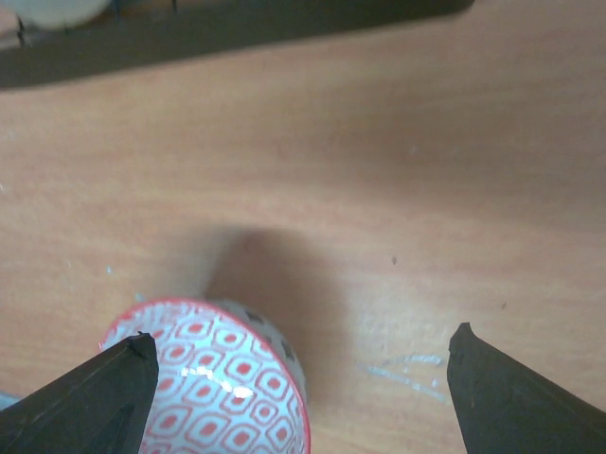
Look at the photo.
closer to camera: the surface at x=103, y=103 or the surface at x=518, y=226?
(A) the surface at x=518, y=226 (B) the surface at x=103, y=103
(A)

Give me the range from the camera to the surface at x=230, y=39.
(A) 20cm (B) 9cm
(A)

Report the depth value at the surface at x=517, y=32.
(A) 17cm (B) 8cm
(A)

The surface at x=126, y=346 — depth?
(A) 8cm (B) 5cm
(A)

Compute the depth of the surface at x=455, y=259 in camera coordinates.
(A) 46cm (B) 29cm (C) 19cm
(C)

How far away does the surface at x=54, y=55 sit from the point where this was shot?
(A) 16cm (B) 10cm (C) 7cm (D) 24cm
(D)

